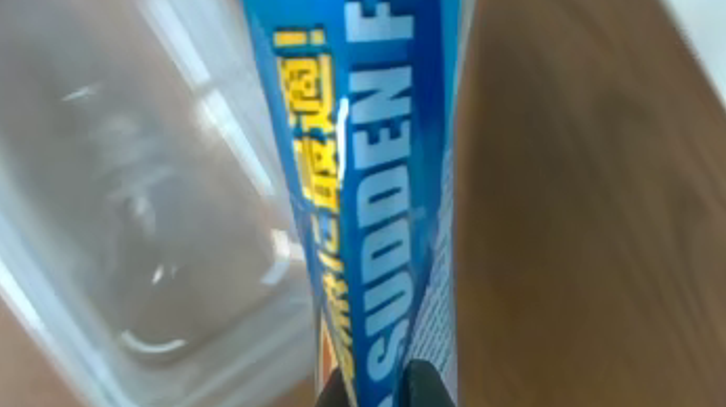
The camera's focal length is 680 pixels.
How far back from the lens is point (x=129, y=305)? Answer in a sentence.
The depth is 36.7 centimeters.

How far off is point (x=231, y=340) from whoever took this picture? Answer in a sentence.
I'd estimate 38.5 centimeters.

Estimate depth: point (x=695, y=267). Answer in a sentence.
It's roughly 49.7 centimeters from the lens.

